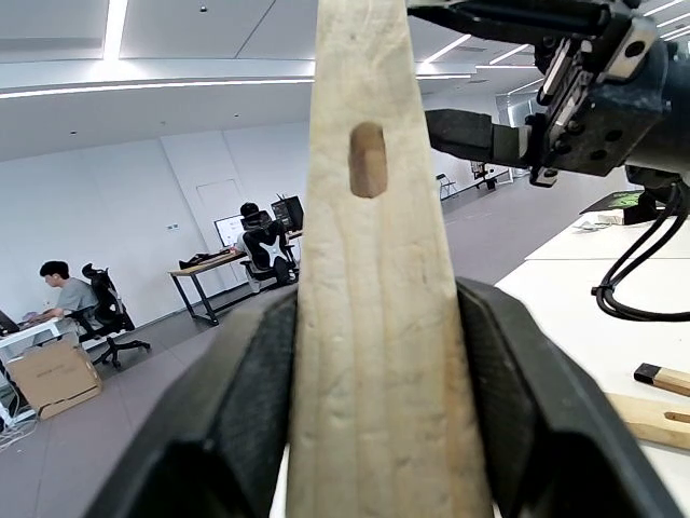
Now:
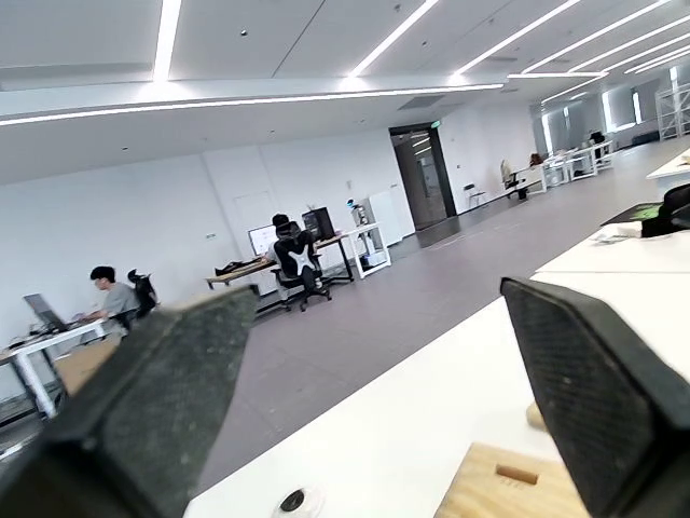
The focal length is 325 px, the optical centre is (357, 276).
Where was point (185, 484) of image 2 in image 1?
on the gripper
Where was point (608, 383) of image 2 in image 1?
on the gripper
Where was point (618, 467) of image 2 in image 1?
on the gripper
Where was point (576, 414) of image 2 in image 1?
on the gripper
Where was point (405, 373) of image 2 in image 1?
hidden
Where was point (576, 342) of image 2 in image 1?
on the gripper
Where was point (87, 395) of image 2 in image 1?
on the gripper
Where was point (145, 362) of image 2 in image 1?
on the gripper
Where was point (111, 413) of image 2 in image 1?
on the gripper
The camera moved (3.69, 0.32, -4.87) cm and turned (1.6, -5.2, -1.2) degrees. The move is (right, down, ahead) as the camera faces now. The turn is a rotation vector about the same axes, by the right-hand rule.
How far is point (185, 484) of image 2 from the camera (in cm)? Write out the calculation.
In image 1: it moves with the camera, so can't triangulate
Depth ≈ 6.2 cm
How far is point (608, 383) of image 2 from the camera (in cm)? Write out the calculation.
In image 1: it moves with the camera, so can't triangulate
Depth ≈ 5.5 cm
